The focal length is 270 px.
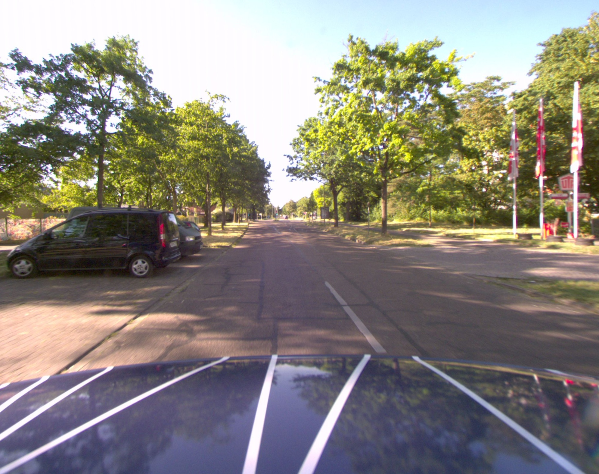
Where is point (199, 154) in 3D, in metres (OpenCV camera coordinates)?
(-7.05, -5.78, 18.26)

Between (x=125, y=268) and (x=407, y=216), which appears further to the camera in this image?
(x=407, y=216)

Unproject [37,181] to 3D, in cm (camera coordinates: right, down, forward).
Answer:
(-1638, -340, 1542)

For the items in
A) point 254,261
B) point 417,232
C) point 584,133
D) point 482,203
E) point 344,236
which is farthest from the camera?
point 482,203

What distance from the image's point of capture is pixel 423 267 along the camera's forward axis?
10719mm

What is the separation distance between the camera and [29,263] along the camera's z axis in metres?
6.36

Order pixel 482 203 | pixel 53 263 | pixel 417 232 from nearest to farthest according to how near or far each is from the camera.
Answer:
pixel 53 263
pixel 417 232
pixel 482 203

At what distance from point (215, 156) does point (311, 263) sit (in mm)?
11091

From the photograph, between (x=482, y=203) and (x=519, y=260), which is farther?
(x=482, y=203)

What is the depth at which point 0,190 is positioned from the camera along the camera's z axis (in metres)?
15.0

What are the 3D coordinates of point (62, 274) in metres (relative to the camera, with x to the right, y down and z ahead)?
(-6.02, 0.96, 6.50)

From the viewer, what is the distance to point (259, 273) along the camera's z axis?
819cm

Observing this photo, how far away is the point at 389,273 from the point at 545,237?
497 inches

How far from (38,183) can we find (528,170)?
101ft

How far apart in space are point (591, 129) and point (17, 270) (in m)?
24.3

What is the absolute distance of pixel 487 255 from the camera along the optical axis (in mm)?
12806

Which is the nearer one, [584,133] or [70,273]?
[70,273]

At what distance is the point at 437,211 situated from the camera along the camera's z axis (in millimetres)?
42524

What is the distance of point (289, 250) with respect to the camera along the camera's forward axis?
14005mm

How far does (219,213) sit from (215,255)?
223 feet

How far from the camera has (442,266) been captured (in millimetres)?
10900

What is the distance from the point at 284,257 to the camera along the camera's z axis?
37.7ft

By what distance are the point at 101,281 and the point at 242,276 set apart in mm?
3740
